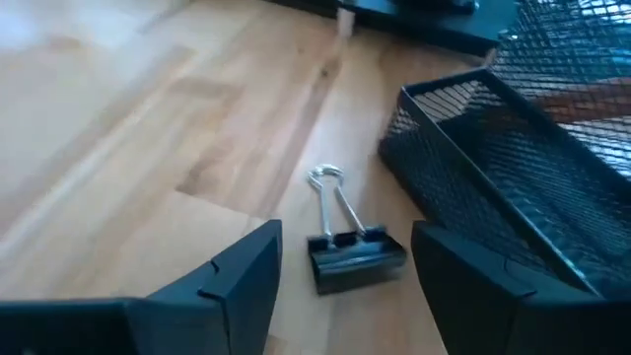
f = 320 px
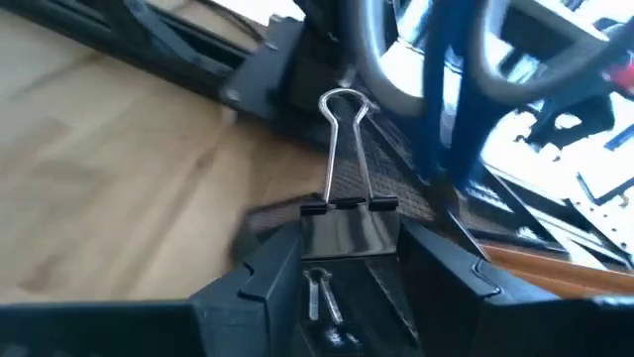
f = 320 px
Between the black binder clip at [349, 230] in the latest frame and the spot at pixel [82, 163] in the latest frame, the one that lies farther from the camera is the spot at pixel [82, 163] in the latest frame.
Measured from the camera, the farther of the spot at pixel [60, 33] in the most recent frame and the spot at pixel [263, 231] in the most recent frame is the spot at pixel [60, 33] in the most recent frame.
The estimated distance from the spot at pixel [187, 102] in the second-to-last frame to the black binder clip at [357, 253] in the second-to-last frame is 12 cm.
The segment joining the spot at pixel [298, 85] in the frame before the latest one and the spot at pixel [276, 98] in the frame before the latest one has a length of 2 cm.
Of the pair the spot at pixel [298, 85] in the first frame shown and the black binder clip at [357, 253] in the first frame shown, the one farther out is the spot at pixel [298, 85] in the first frame shown.
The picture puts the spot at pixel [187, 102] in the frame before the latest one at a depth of 17 cm.
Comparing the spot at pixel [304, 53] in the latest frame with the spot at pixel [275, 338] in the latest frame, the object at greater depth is the spot at pixel [304, 53] in the latest frame.
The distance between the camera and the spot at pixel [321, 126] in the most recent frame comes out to 28 cm.
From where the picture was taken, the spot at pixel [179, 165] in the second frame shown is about 22 cm away.
